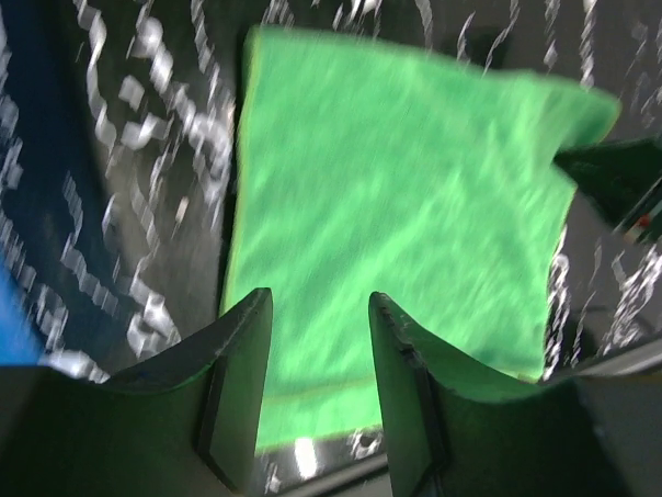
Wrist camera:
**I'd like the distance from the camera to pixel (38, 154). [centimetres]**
~21.6 cm

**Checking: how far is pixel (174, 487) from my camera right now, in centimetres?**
~6.7 cm

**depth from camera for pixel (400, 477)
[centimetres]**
~9.5 cm

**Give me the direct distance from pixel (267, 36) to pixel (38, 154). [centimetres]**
~13.6 cm

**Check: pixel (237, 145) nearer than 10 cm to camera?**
no

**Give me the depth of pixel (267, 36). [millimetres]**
~236 mm

